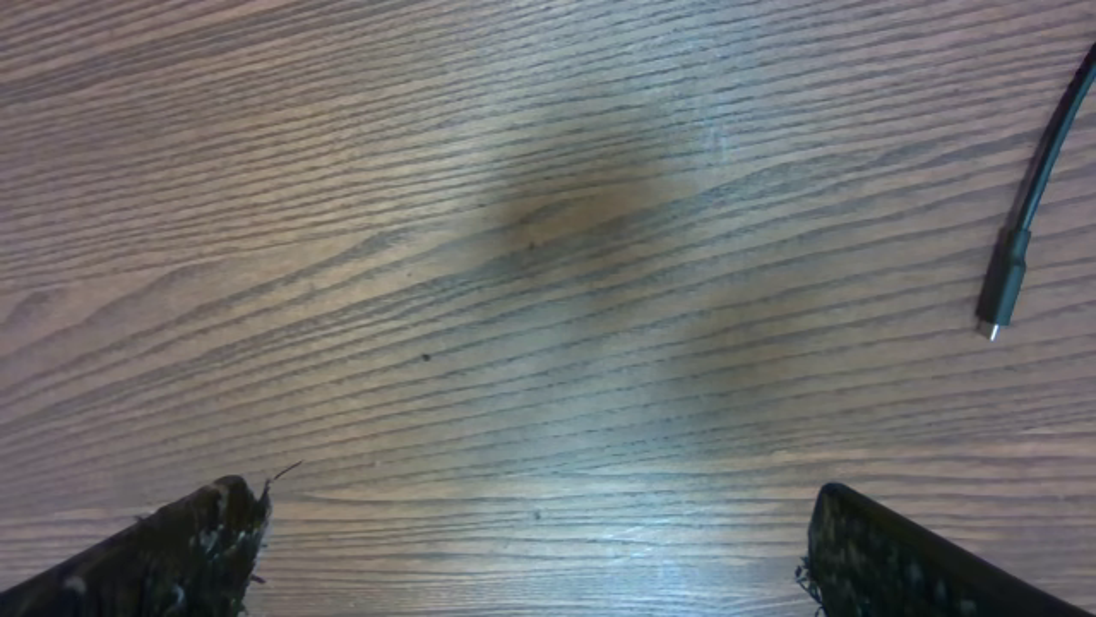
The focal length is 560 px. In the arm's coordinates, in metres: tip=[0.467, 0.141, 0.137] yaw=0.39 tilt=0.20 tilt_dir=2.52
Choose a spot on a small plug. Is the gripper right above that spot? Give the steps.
Small plug: at (1002, 283)
Spot straight below the gripper: (582, 303)
Offset right in the image ≈ 0.155 m
Offset up in the image ≈ 0.014 m
Image right, in the arm's axes = (cos(yaw), sin(yaw)) = (cos(0.39), sin(0.39)) = (0.925, 0.380)
Image up, in the arm's axes = (-sin(yaw), cos(yaw)) = (-0.380, 0.925)
Move = offset right * image right + offset up * image up = 0.155 * (0.925, 0.380) + 0.014 * (-0.380, 0.925) = (0.138, 0.072) m
New position = tip + move = (0.467, 0.141) + (0.138, 0.072) = (0.605, 0.213) m
Distance to move = sqrt(0.138^2 + 0.072^2) = 0.156 m
Lined up (within 0.02 m)? 0.156 >= 0.02, so no
